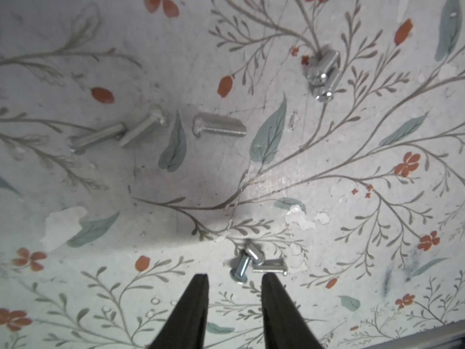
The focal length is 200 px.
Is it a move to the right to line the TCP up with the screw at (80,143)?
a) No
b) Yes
a)
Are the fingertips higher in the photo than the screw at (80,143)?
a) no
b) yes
a)
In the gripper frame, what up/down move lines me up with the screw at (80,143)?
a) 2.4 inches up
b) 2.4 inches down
a)
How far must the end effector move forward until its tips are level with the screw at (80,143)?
0.7 inches
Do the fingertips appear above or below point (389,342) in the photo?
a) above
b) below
a)
